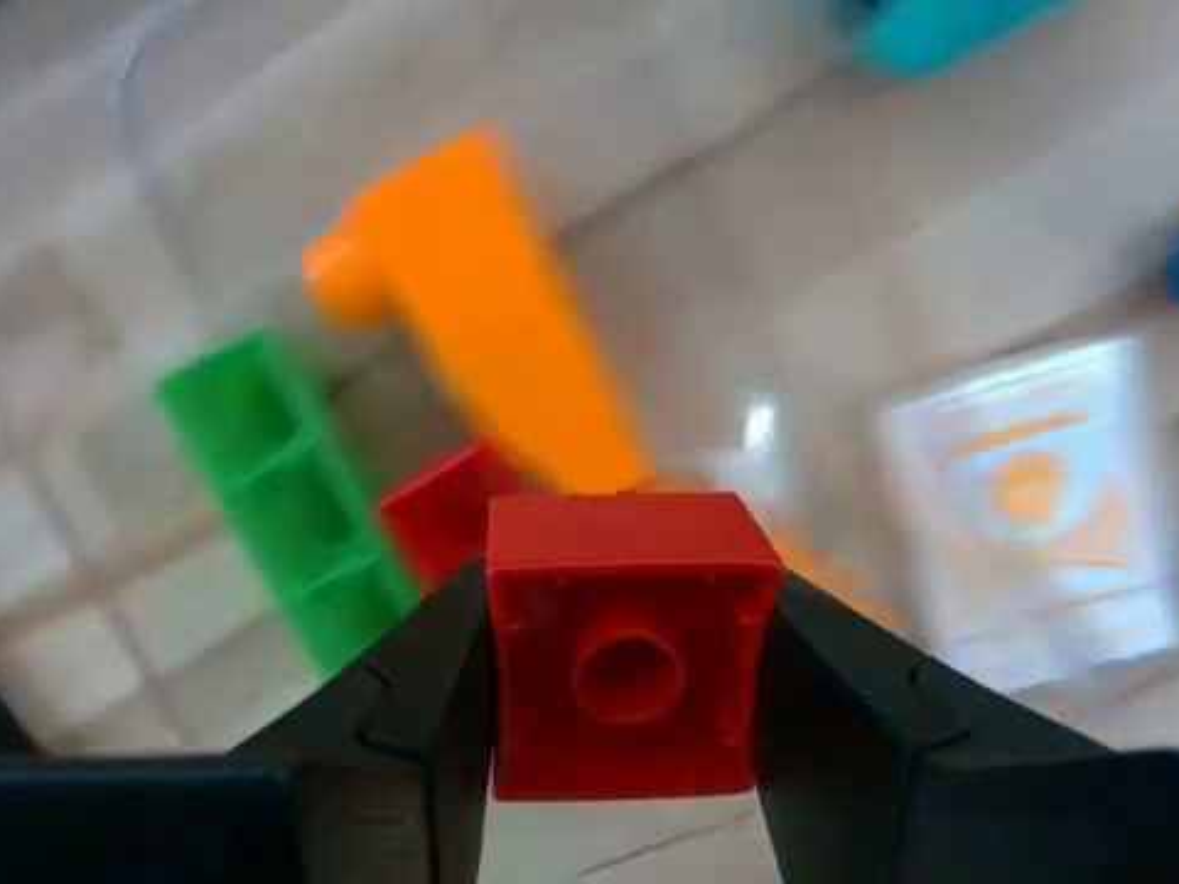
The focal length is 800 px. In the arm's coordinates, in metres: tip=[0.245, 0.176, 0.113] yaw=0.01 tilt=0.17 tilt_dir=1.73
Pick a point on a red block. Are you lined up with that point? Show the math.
Red block: pixel (630, 644)
Going straight down, the gripper lands at: (618, 588)
Error right in the image ≈ 0.000 m
Error up in the image ≈ 0.002 m
Image right, in the arm's axes = (cos(yaw), sin(yaw)) = (cos(0.01), sin(0.01)) = (1.000, 0.010)
Image up, in the arm's axes = (-sin(yaw), cos(yaw)) = (-0.010, 1.000)
Move = error right * image right + error up * image up = 0.000 * (1.000, 0.010) + 0.002 * (-0.010, 1.000) = (0.000, 0.002) m
New position = tip + move = (0.245, 0.176) + (0.000, 0.002) = (0.245, 0.178) m
Distance to move = sqrt(0.000^2 + 0.002^2) = 0.002 m
Lined up (within 0.02 m)? 0.002 < 0.02, so yes
